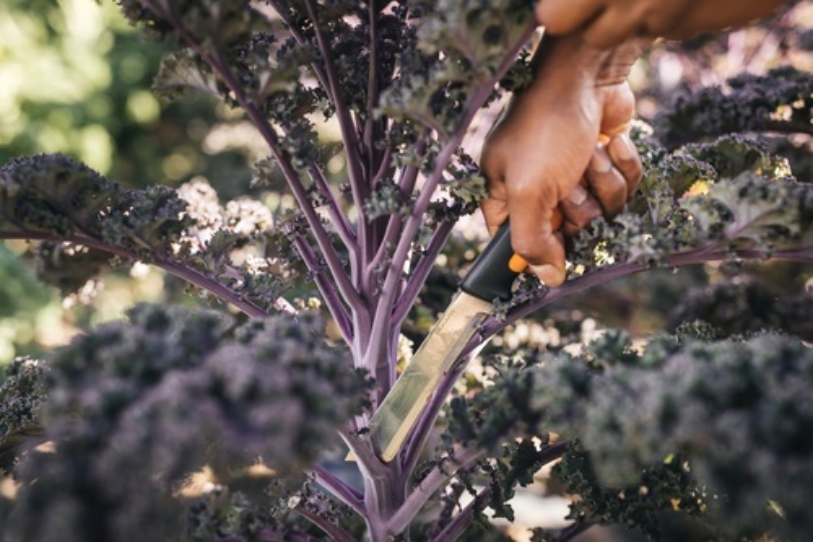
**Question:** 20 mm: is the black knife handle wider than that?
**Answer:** Yes

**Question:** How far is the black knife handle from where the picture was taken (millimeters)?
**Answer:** Approx. 846 mm

